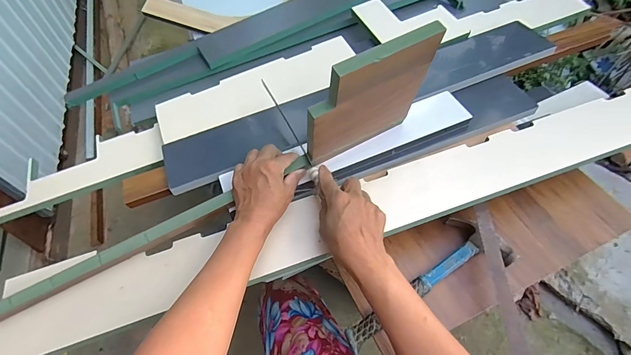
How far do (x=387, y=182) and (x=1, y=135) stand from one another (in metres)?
1.145

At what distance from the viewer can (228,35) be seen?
72.7cm

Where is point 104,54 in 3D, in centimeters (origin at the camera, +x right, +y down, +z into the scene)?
(-93.6, -54.3, 147.4)

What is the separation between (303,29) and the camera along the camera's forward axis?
0.734m

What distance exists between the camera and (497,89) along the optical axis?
58.8 cm

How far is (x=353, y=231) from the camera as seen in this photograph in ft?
1.273

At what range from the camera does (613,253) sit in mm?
1029

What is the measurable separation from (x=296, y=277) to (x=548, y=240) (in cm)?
41.6

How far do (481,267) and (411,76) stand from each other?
0.302 m

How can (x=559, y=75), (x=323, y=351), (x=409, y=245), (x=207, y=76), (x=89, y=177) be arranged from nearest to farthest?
(x=323, y=351), (x=409, y=245), (x=89, y=177), (x=207, y=76), (x=559, y=75)

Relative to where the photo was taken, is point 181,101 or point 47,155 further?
point 47,155

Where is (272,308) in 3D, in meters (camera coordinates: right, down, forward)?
(-0.076, 0.227, 0.581)

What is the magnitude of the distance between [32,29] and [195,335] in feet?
4.567

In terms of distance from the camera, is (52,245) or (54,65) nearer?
(52,245)

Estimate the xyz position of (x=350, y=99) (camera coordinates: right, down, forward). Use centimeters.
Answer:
(4.1, -9.1, 39.9)

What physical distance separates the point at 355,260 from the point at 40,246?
3.720 ft

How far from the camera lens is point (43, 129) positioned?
3.740 ft

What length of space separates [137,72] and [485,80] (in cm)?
66.2

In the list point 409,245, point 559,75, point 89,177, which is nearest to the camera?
point 409,245

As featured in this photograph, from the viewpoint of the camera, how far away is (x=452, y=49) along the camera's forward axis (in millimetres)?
634

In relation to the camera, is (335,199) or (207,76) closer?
(335,199)

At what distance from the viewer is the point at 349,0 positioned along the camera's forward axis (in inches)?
29.17

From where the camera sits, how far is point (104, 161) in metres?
0.612
